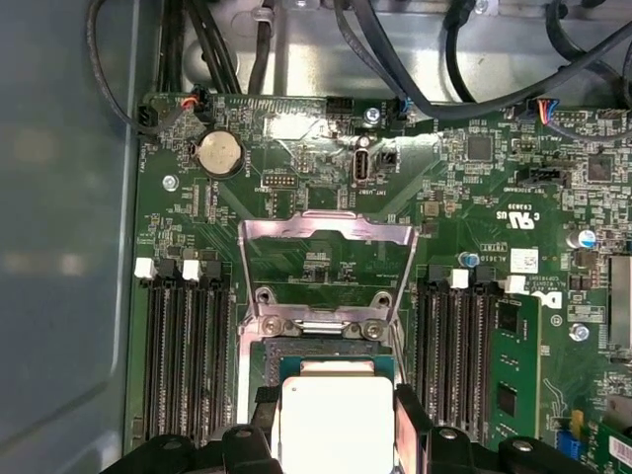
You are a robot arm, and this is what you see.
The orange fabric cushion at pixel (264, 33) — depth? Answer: I can't see the orange fabric cushion here.
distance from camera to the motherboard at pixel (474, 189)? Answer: 185 millimeters
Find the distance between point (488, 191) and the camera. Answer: 185 millimeters
